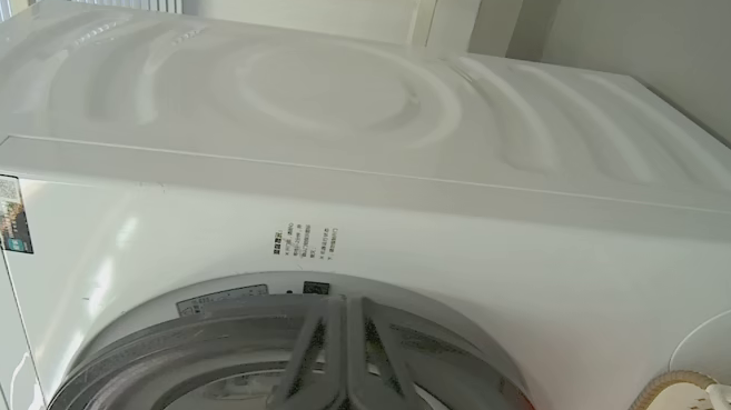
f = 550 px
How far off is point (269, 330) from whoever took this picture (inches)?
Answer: about 15.7 in
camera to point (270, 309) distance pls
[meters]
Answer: about 0.404 m
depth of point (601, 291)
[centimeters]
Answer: about 45.4 cm
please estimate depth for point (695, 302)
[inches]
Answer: about 18.6 in
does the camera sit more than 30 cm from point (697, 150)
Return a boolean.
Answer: true
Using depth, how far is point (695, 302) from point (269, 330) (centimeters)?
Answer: about 35.6 cm
